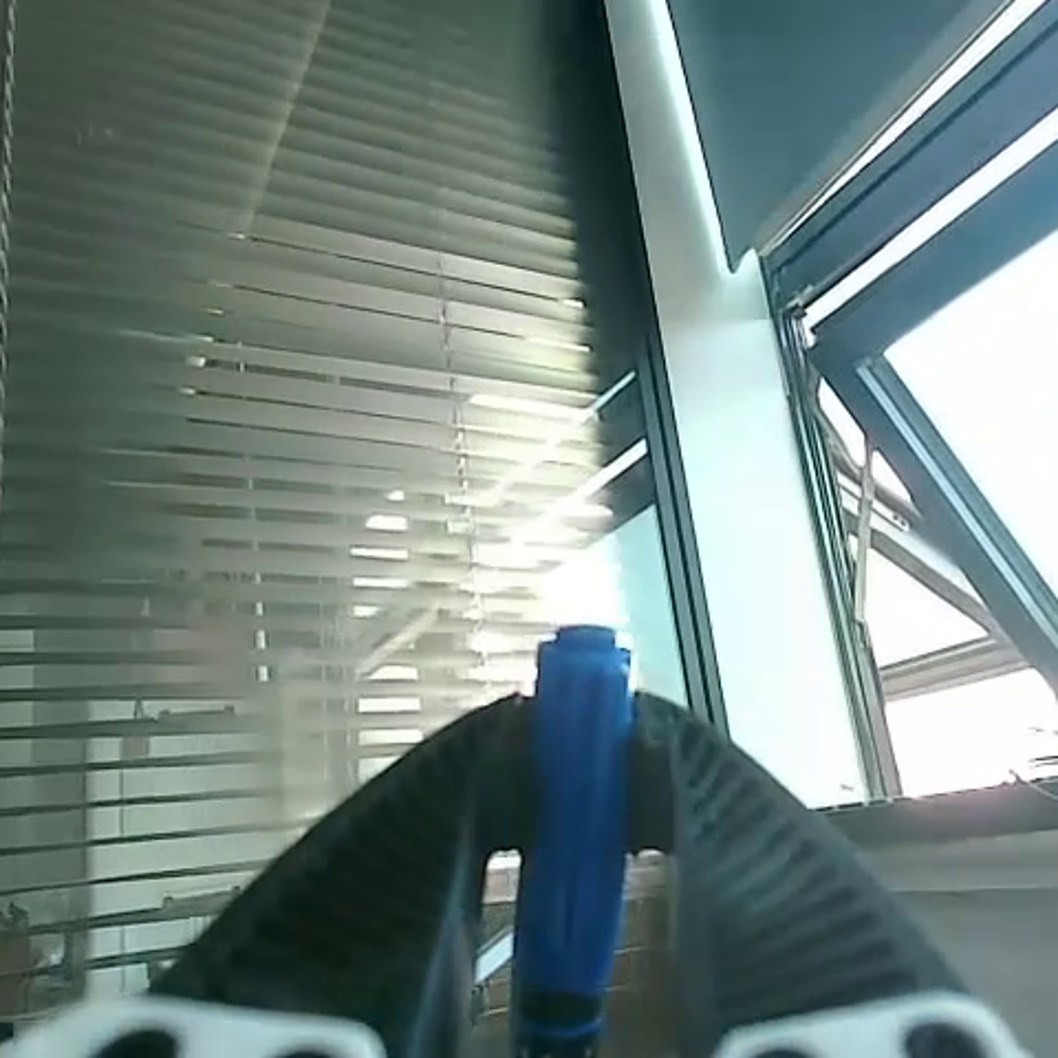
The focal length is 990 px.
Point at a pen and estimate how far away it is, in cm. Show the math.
Position in the image: (576, 821)
Edges: (532, 839), (629, 847)
Size in the image = √((629 - 532)² + (847 - 839)²) = 97 px
Real size ≈ 1.2 cm
Depth = focal length × real size / size in the image = 990 × 1.2 / 97 = 12.2 cm
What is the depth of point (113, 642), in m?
0.66
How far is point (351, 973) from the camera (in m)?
0.08
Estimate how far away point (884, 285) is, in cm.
94.0
